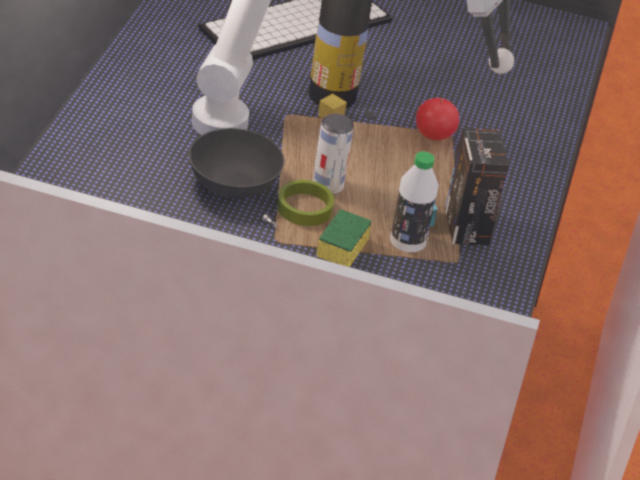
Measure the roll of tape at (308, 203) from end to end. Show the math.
Real size ≈ 9.0 cm
Edges: (278, 203), (333, 203)
Size in pixels = 333 - 278 = 55 px
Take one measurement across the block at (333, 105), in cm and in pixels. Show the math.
Real size ≈ 4.7 cm
Edges: (319, 108), (345, 103)
Size in pixels = √((345 - 319)² + (108 - 103)²) = 26 px
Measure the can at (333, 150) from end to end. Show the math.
Real size ≈ 12.6 cm
Edges: (327, 187), (339, 114)
Size in pixels = √((339 - 327)² + (187 - 114)²) = 74 px
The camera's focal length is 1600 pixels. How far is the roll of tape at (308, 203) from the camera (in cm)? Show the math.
Distance from the camera = focal length · real size / size in pixels = 1600 · 9.0 / 55 = 261.8 cm
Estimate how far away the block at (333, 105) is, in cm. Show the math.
Distance from the camera = focal length · real size / size in pixels = 1600 · 4.7 / 26 = 289.2 cm
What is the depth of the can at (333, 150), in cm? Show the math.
Distance from the camera = focal length · real size / size in pixels = 1600 · 12.6 / 74 = 272.4 cm
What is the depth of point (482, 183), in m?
2.517
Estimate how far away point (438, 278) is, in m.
2.529
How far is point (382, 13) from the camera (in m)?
3.084
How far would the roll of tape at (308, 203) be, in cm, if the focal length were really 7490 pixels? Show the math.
Distance from the camera = focal length · real size / size in pixels = 7490 · 9.0 / 55 = 1225.6 cm
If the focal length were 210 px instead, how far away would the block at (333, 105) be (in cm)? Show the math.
Distance from the camera = focal length · real size / size in pixels = 210 · 4.7 / 26 = 38.0 cm
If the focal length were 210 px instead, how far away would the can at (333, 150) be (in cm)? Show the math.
Distance from the camera = focal length · real size / size in pixels = 210 · 12.6 / 74 = 35.8 cm
